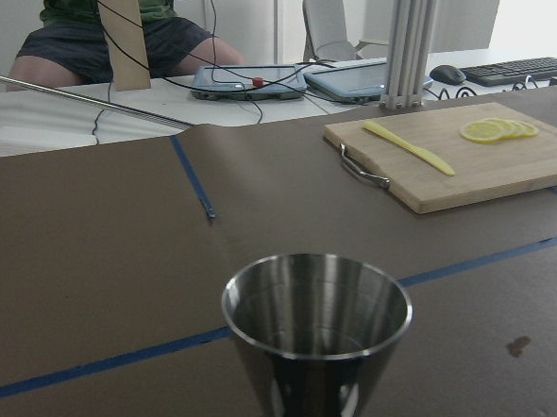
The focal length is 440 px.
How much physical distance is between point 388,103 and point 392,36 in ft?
0.352

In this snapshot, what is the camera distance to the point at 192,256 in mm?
416

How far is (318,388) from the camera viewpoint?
0.555 feet

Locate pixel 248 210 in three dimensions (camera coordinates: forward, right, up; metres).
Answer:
(0.484, -0.033, -0.003)

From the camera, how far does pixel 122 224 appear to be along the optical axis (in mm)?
459

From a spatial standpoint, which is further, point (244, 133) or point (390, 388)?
point (244, 133)

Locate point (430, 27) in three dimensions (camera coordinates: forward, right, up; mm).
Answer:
(698, 242, 288)

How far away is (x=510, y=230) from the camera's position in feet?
1.516

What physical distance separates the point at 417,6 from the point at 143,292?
1.935 feet

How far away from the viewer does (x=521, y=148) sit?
1.968ft

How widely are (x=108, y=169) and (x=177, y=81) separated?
2.392ft

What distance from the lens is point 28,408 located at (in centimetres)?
28.1

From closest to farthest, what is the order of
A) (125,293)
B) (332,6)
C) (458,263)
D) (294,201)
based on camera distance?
1. (125,293)
2. (458,263)
3. (294,201)
4. (332,6)

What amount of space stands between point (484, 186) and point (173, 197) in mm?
360

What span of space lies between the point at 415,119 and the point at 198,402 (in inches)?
21.58

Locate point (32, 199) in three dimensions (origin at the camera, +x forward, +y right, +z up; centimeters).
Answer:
(49.7, -28.1, 1.0)

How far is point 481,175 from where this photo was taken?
0.531 metres

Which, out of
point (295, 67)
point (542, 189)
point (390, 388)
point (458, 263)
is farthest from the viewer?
point (295, 67)

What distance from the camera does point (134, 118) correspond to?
3.218ft

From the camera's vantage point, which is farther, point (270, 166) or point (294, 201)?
point (270, 166)

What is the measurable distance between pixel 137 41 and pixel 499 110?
2.886ft

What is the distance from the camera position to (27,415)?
277 mm

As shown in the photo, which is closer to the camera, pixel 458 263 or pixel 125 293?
pixel 125 293
